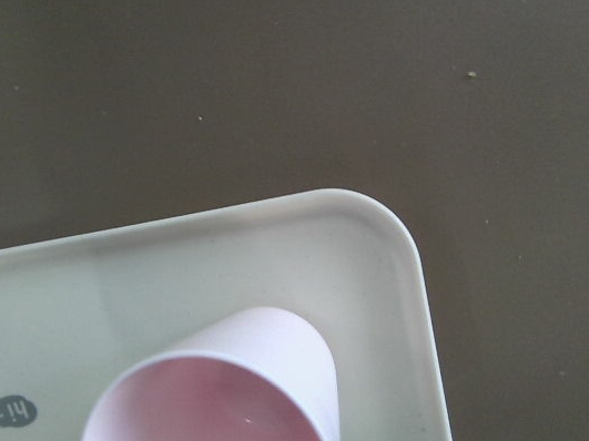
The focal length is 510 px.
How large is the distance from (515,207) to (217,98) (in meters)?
0.129

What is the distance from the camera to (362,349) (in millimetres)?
217

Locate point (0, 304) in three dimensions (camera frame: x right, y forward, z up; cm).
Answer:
(-14.1, 24.6, -4.0)

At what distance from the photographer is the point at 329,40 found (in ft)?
0.676

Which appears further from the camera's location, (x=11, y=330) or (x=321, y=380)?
(x=11, y=330)

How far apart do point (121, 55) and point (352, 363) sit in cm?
16.7

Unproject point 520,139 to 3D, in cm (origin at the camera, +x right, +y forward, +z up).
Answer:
(8.7, 19.8, 3.1)

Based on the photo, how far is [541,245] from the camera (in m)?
0.201

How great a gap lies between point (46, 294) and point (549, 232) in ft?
0.727

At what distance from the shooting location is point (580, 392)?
0.671 ft

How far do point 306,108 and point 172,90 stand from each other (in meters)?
0.059

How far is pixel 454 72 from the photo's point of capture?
0.654 feet

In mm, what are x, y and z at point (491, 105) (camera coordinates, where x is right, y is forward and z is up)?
(76, 198, 44)

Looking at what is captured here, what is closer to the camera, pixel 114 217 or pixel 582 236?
pixel 582 236

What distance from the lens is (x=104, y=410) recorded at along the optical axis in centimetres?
17.2

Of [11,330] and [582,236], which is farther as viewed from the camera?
[11,330]

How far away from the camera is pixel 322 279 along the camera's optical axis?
217 millimetres

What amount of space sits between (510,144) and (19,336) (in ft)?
0.776

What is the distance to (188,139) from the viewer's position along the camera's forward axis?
22.1 centimetres

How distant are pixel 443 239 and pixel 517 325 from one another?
4.5 centimetres

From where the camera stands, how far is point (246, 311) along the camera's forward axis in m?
0.221
